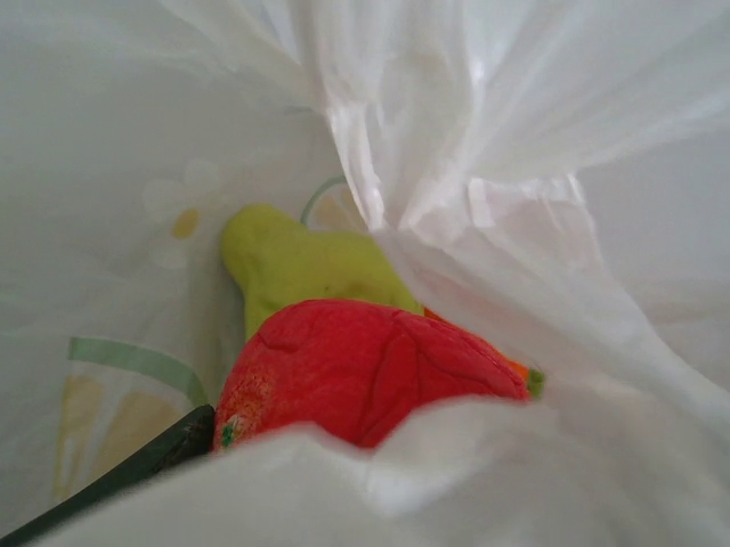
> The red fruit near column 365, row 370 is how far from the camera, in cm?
That's 8.2 cm.
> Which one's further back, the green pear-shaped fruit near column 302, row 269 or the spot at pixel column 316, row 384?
The green pear-shaped fruit near column 302, row 269 is further away.
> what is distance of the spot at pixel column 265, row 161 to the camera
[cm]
About 20.5 cm.
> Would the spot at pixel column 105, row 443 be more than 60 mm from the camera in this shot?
Yes
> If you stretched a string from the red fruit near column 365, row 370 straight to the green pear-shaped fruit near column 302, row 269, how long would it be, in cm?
I get 7.1 cm.
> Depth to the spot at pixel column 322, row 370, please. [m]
Approximately 0.082 m.
